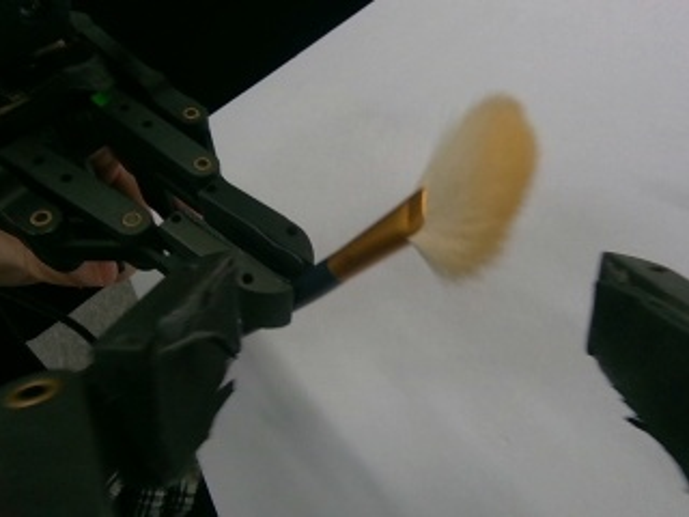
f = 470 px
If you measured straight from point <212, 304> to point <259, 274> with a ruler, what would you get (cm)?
4.3
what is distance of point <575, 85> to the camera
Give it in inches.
12.4
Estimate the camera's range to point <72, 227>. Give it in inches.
5.2
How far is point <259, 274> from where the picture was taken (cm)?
12.6
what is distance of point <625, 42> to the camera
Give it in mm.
321
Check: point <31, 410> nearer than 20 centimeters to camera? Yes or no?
yes
